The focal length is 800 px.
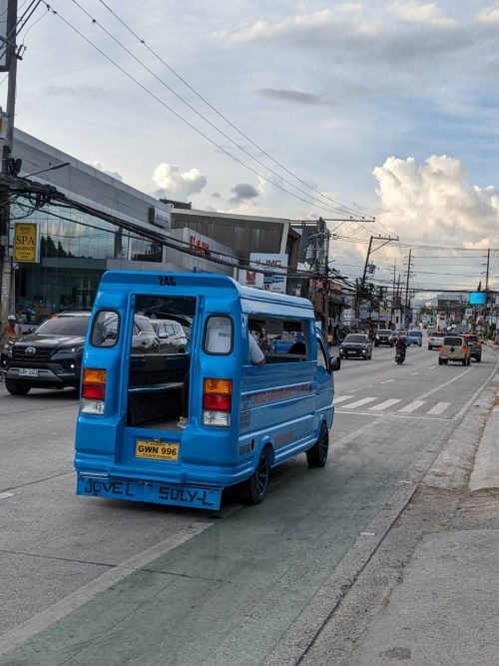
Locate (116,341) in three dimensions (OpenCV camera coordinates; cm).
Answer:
(-129, 9, 771)

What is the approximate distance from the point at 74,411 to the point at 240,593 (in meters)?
10.5

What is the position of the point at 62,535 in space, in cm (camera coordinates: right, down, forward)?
(-156, 169, 669)

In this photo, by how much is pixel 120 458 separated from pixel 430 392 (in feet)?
66.8

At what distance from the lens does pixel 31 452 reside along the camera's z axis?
34.7 feet

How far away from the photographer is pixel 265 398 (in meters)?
8.17

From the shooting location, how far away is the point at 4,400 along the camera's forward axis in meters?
16.8

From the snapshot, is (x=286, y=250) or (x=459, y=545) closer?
(x=459, y=545)

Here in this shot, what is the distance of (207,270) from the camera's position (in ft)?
206

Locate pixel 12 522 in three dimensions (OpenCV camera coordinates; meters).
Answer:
(-2.07, 1.66, 6.99)

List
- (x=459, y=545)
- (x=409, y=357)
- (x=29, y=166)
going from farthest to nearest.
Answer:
(x=409, y=357)
(x=29, y=166)
(x=459, y=545)

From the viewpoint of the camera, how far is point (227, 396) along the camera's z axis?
7.25 metres

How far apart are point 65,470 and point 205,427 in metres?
2.91

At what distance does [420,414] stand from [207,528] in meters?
13.0

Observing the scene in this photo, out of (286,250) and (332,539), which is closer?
(332,539)

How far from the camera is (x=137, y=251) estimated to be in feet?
176

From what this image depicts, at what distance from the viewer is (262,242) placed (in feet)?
250

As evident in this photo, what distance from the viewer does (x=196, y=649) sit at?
176 inches

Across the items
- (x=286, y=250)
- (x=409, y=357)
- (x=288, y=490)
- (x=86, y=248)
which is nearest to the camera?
(x=288, y=490)

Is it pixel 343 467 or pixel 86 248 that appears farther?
pixel 86 248

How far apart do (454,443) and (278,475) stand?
5407 millimetres

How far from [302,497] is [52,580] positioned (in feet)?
12.8

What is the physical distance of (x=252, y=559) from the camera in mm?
6324
